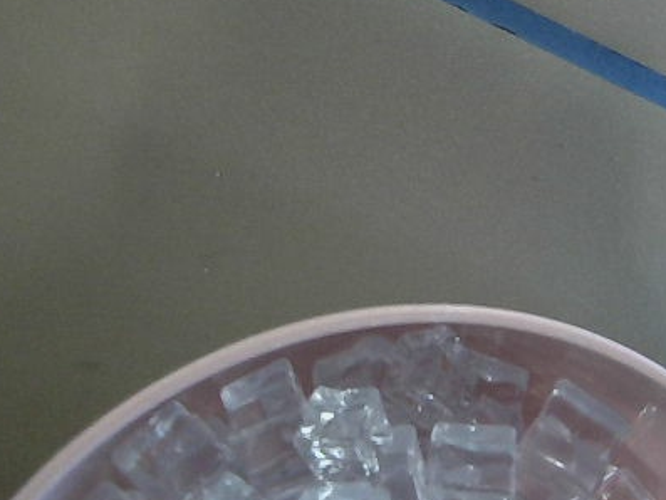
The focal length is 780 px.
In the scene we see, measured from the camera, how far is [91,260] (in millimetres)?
248

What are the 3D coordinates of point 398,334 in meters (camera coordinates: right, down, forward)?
(0.017, 0.022, 0.206)

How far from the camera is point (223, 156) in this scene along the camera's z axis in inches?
9.71

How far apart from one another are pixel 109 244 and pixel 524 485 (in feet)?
0.465

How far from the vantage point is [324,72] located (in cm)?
24.6

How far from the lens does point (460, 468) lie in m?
0.204

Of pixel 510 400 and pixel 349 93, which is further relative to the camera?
pixel 349 93

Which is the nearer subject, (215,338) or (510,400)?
(510,400)

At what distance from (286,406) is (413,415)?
0.109 feet

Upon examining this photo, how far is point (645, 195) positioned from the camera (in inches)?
10.11

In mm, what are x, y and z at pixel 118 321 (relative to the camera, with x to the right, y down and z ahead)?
(-66, 22, 250)

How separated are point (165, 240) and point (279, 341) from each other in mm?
105

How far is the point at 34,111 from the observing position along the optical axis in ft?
0.793

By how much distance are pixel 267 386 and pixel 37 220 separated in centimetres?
9.2

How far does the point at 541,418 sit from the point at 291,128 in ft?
0.380

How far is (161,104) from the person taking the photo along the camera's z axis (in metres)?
0.244

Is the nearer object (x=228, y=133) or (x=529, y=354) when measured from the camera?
(x=529, y=354)

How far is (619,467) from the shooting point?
210mm

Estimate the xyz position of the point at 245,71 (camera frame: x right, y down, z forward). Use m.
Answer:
(-0.027, -0.056, 0.244)

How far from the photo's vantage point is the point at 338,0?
243mm

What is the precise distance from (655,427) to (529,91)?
0.373 ft
